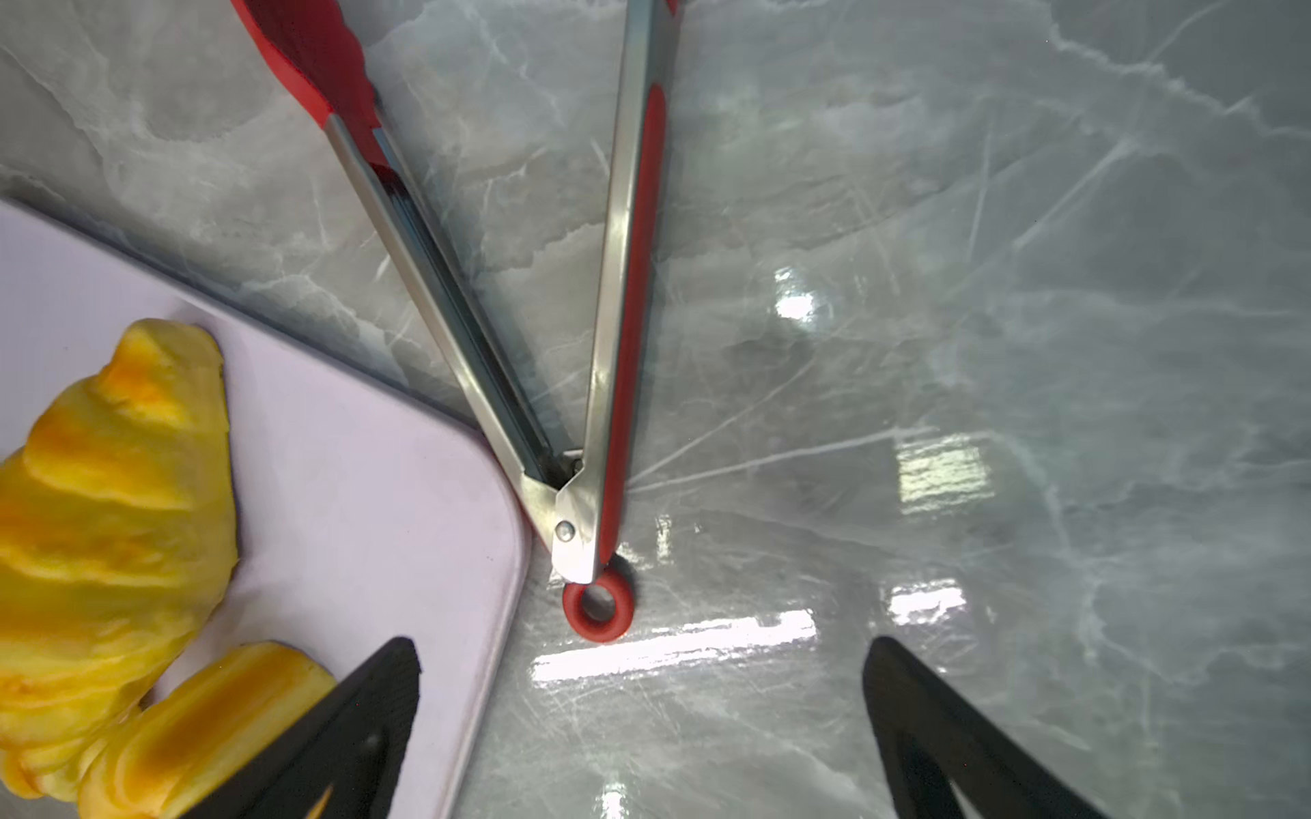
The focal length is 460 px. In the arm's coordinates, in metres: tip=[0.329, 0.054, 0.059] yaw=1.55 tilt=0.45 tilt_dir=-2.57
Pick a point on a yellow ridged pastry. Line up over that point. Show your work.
Yellow ridged pastry: at (175, 752)
Going straight down, the gripper lands at: (685, 562)
Gap right in the picture ≈ -0.154 m
Gap up in the picture ≈ -0.057 m
Picture right, in the arm's axes = (cos(yaw), sin(yaw)) = (cos(1.55), sin(1.55)) = (0.021, 1.000)
Picture up, in the arm's axes = (-sin(yaw), cos(yaw)) = (-1.000, 0.021)
Move = gap right * picture right + gap up * picture up = -0.154 * (0.021, 1.000) + (-0.057) * (-1.000, 0.021) = (0.054, -0.155) m
New position = tip + move = (0.329, 0.054) + (0.054, -0.155) = (0.383, -0.101) m
Distance to move = sqrt(0.054^2 + (-0.155)^2) = 0.164 m
Lined up to begin with (within 0.02 m)? 0.164 >= 0.02, so no
